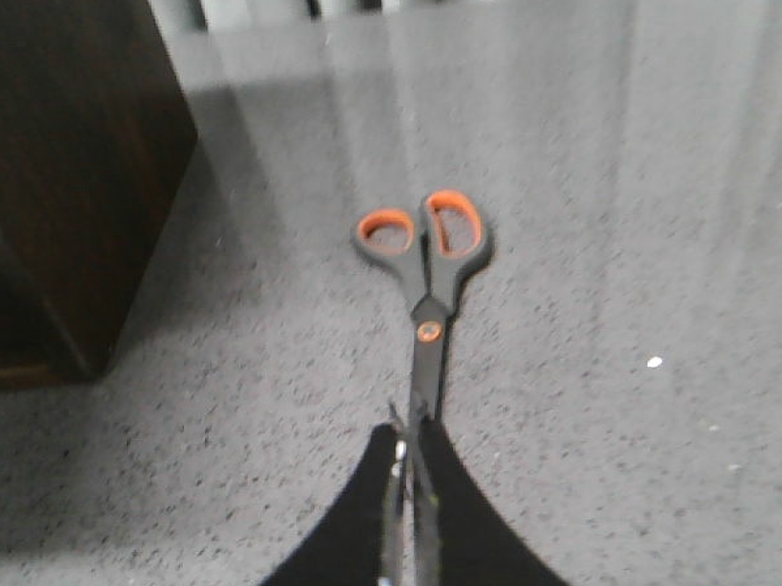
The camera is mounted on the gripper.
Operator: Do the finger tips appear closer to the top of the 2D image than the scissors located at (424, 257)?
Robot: No.
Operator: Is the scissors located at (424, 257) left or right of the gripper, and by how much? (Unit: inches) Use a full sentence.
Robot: To line the gripper up with the scissors located at (424, 257), it needs to move 0.5 in right.
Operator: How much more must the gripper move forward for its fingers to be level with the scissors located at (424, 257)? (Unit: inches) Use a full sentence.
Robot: Projected onto the approach axis, the distance from the fingertips to the scissors located at (424, 257) comes to 9.4 in.
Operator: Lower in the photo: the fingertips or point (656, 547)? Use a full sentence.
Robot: Point (656, 547) is lower in the photo.
